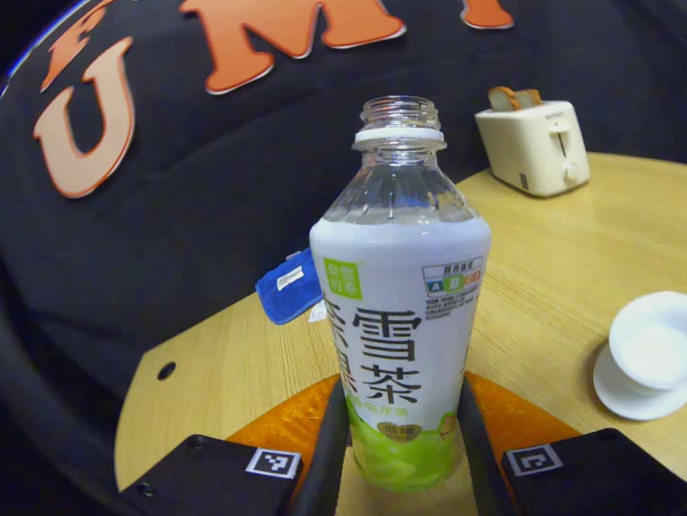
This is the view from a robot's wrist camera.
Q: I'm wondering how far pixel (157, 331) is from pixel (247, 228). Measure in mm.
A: They're about 342 millimetres apart.
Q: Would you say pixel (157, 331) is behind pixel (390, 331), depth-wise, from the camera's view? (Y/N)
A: Y
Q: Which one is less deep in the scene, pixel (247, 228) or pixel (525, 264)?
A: Looks like pixel (525, 264).
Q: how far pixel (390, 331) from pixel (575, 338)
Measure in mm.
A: approx 198 millimetres
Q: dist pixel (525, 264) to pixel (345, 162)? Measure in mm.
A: Best guess: 368 millimetres.
